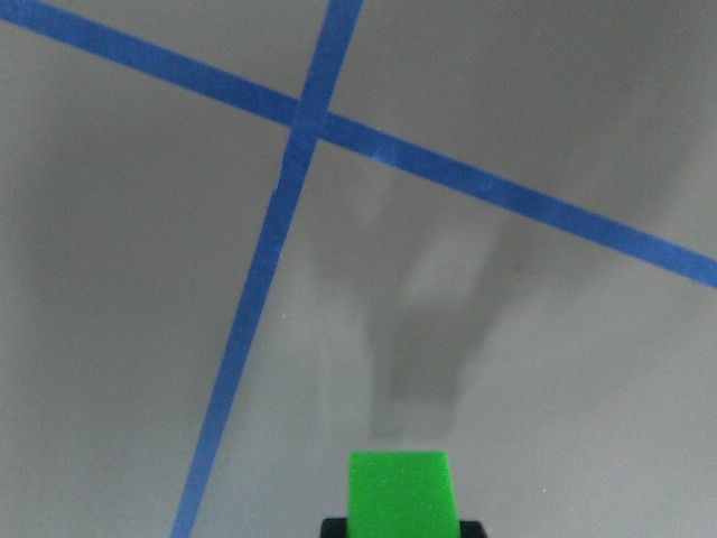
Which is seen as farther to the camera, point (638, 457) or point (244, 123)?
point (638, 457)

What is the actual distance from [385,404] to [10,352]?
0.539 ft

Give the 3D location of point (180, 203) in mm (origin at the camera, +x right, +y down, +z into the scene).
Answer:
(-67, -24, 193)

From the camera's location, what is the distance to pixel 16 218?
19.8cm

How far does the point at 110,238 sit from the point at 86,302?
0.032m

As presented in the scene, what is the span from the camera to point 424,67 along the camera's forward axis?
170mm

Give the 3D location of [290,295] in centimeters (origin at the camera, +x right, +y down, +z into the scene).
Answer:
(-2.8, 1.1, 20.8)

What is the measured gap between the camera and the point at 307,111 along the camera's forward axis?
7.00 inches

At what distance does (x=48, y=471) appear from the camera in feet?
0.818

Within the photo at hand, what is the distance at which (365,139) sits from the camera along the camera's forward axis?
0.181 metres

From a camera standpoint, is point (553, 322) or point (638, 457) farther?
point (638, 457)

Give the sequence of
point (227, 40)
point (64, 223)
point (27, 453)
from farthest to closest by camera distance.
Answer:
point (27, 453) > point (64, 223) > point (227, 40)

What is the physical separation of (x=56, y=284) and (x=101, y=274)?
0.020 meters

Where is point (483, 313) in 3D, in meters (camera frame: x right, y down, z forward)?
(0.050, 0.018, 0.208)

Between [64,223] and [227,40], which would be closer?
[227,40]

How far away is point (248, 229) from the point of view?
197mm

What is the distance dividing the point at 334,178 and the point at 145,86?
0.071m

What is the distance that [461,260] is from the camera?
7.84 inches

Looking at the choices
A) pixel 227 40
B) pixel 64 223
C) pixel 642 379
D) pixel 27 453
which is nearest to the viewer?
pixel 227 40

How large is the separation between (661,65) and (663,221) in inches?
2.17

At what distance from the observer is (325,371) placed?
223mm

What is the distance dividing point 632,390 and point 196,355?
7.33 inches

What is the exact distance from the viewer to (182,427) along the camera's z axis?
0.774ft
